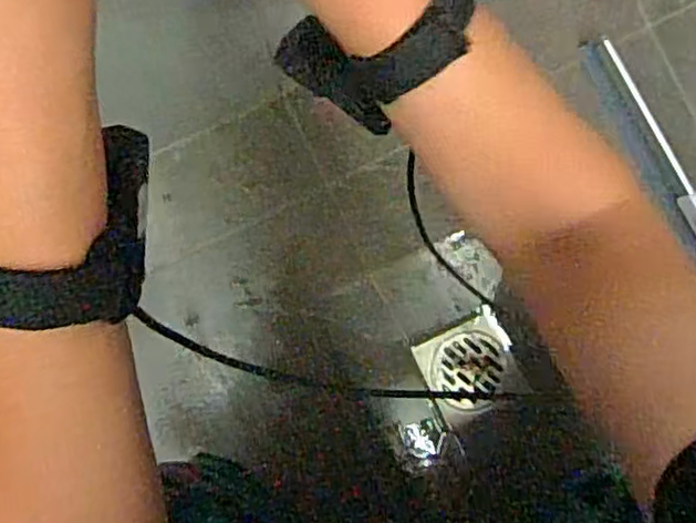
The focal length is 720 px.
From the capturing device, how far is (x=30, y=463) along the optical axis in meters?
0.28

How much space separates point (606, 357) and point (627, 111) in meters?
0.50

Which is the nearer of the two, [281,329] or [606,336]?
[606,336]

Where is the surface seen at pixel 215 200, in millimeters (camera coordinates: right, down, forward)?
(-142, -66, 773)

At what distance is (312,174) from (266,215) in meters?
0.07

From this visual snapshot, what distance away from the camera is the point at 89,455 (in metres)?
0.30

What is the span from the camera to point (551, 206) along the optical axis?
34.4cm

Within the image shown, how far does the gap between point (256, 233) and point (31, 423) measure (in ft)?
1.66

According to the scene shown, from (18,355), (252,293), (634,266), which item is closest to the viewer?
(18,355)

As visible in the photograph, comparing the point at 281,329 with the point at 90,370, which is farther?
the point at 281,329

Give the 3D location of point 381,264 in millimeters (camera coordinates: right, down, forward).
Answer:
(36, 3, 788)

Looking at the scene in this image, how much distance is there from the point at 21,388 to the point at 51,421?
0.060ft

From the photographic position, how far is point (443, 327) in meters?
0.79

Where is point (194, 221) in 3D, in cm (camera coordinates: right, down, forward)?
(-16.4, -4.3, 77.1)

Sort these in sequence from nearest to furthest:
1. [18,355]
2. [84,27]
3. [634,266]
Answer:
[84,27]
[18,355]
[634,266]

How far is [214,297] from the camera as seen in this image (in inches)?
30.26

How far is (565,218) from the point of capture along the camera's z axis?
1.119 feet

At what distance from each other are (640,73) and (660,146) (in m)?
0.11

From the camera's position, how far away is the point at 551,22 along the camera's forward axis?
0.79 metres

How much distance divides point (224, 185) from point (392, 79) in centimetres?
44.7

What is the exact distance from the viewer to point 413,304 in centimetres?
79.1

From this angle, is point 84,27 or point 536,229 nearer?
point 84,27

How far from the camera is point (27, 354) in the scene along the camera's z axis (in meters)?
0.28
